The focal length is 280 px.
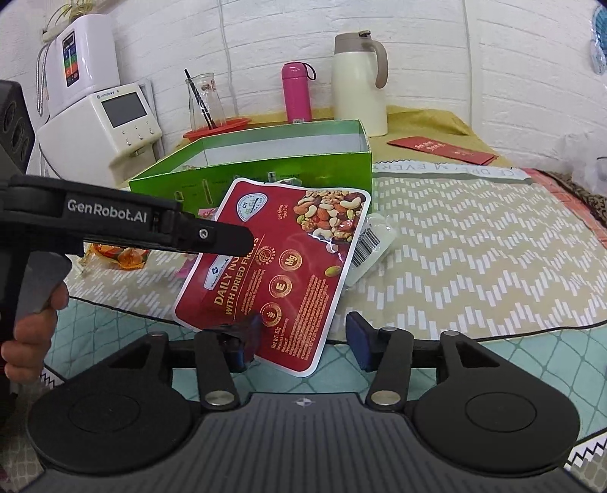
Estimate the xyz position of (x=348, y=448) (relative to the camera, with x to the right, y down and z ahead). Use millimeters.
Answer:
(8, 36, 41)

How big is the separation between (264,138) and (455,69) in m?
0.560

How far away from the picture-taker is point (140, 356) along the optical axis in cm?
7.1

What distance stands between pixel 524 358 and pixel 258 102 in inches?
31.86

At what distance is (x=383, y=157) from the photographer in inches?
17.94

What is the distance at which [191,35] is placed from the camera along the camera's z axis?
0.620 meters

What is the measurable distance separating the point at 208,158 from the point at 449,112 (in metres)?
0.615

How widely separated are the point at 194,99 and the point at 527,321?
0.763 metres

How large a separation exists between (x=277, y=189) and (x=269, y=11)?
0.689 meters

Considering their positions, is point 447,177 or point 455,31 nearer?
point 447,177

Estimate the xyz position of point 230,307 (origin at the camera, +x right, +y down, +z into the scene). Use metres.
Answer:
(-0.048, 0.039, 0.176)

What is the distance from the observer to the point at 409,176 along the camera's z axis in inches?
14.34

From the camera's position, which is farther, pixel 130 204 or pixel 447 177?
pixel 447 177

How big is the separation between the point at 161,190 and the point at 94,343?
182 millimetres

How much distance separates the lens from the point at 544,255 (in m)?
0.187

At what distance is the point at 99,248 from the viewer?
248 mm

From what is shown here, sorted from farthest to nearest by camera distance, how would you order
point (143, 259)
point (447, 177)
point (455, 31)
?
1. point (455, 31)
2. point (447, 177)
3. point (143, 259)

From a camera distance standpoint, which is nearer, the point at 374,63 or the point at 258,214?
the point at 258,214

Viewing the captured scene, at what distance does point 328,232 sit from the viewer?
17.9 cm

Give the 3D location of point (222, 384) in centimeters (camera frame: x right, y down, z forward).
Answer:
(-2.0, 3.3, 6.0)

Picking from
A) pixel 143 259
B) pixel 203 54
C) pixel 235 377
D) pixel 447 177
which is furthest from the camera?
pixel 203 54

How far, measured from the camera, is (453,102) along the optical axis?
612 mm

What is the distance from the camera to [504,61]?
49.5cm
